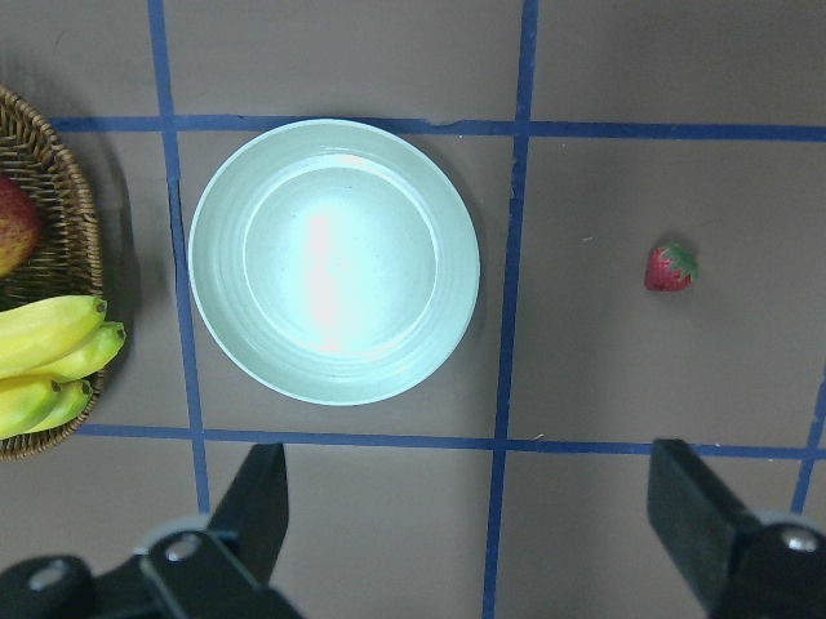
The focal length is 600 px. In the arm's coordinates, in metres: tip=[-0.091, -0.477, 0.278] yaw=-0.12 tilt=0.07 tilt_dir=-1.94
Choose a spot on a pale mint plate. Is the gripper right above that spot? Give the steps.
Pale mint plate: at (333, 250)
Going straight down, the gripper lands at: (455, 259)
Offset right in the picture ≈ -0.084 m
Offset up in the picture ≈ 0.006 m
Picture right, in the arm's axes = (cos(yaw), sin(yaw)) = (cos(-0.12), sin(-0.12)) = (0.993, -0.120)
Picture up, in the arm's axes = (-sin(yaw), cos(yaw)) = (0.120, 0.993)
Move = offset right × picture right + offset up × picture up = -0.084 × (0.993, -0.120) + 0.006 × (0.120, 0.993) = (-0.083, 0.016) m
Target = tip + move = (-0.091, -0.477) + (-0.083, 0.016) = (-0.174, -0.461) m
Length of the move = √((-0.083)² + 0.016²) = 0.085 m
Lined up (within 0.02 m)? 0.085 ≥ 0.02, so no
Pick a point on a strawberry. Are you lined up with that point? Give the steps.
Strawberry: at (673, 267)
Going straight down, the gripper lands at: (455, 259)
Offset right in the picture ≈ 0.142 m
Offset up in the picture ≈ -0.004 m
Picture right, in the arm's axes = (cos(yaw), sin(yaw)) = (cos(-0.12), sin(-0.12)) = (0.993, -0.120)
Picture up, in the arm's axes = (-sin(yaw), cos(yaw)) = (0.120, 0.993)
Move = offset right × picture right + offset up × picture up = 0.142 × (0.993, -0.120) + (-0.004) × (0.120, 0.993) = (0.141, -0.021) m
Target = tip + move = (-0.091, -0.477) + (0.141, -0.021) = (0.050, -0.498) m
Length of the move = √(0.141² + (-0.021)²) = 0.143 m
Lined up (within 0.02 m)? 0.143 ≥ 0.02, so no
